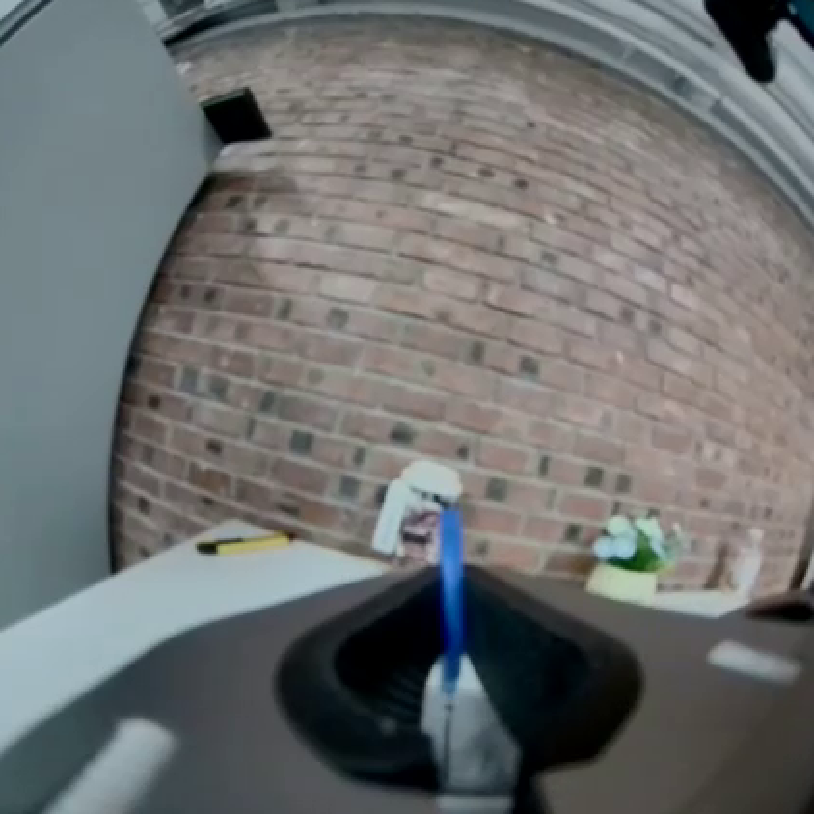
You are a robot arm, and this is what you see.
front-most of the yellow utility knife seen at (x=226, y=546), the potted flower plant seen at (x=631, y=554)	The yellow utility knife.
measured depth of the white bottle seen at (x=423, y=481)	39.6 centimeters.
